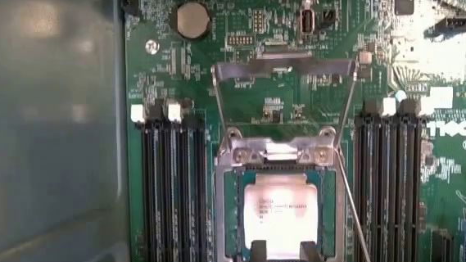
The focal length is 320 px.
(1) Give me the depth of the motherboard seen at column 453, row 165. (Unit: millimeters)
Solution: around 189 mm
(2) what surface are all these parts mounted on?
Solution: a green circuit board
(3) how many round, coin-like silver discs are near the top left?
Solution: just one
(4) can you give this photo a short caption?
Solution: a processor sits in its socket on a green motherboard, with black memory slots on both sides.
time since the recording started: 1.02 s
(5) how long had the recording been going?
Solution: 1.02 s
